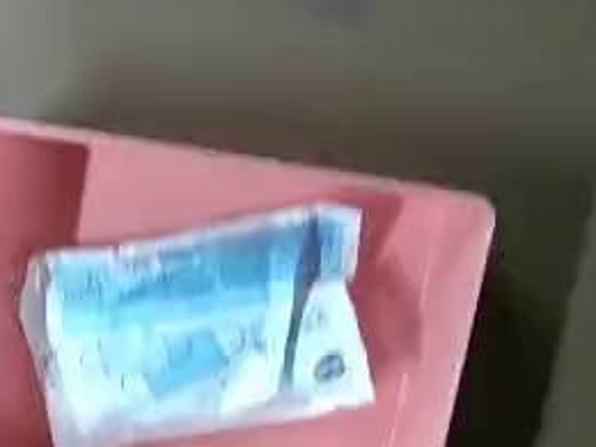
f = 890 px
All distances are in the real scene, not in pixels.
- Euclidean distance pixel 592,120 to pixel 537,69: 4.8 cm
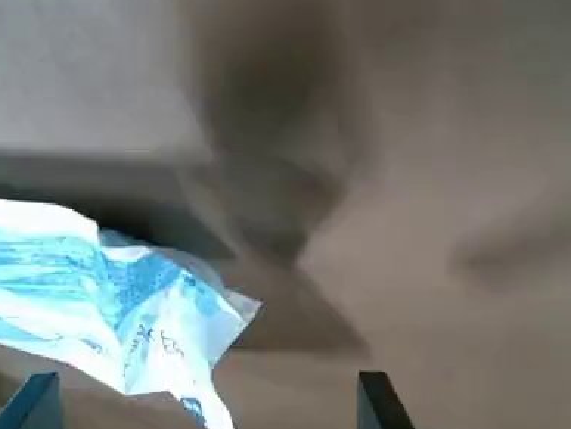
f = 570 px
- Euclidean distance pixel 410,115 to pixel 568,354: 11.7 cm
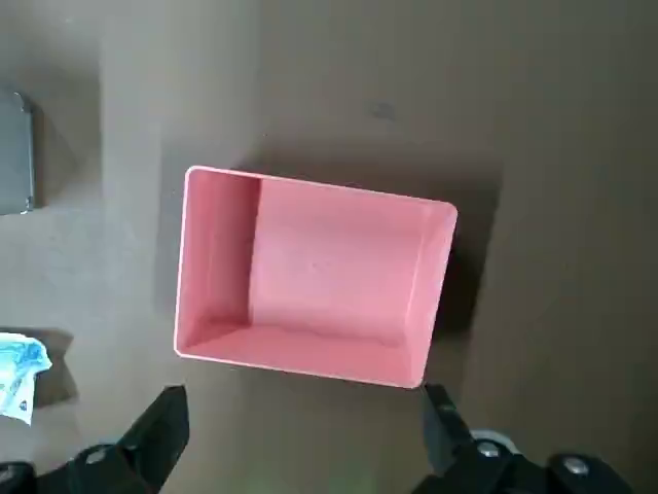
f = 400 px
- Euclidean distance pixel 479,230 to pixel 236,202: 34.5 cm
